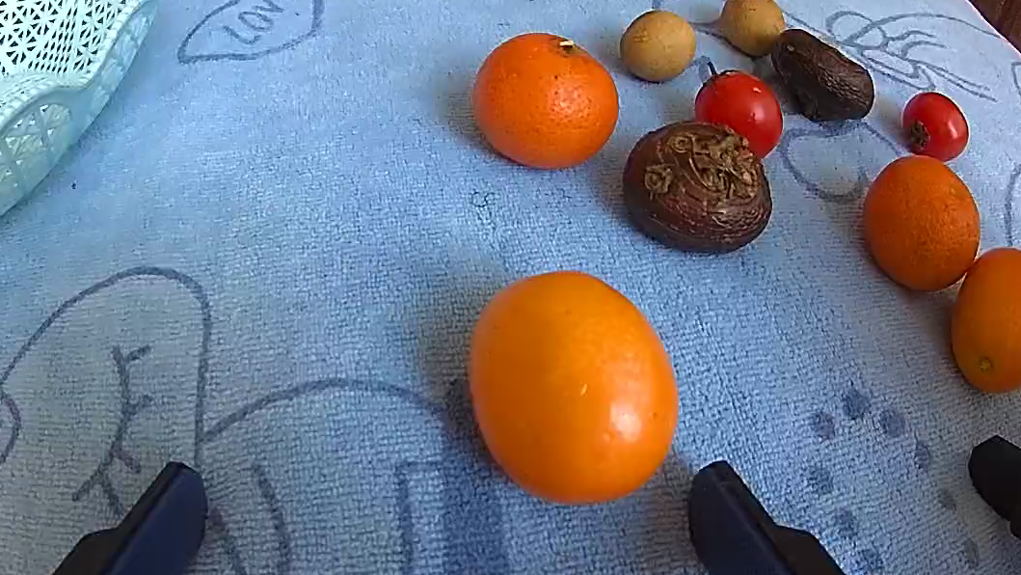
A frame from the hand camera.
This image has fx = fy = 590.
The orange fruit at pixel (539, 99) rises 32 mm from the table.
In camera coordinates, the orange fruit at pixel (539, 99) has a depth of 141 mm.
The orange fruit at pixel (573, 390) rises 29 mm from the table.
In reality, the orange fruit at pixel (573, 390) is 35 mm wide.
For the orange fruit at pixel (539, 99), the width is 38 mm.
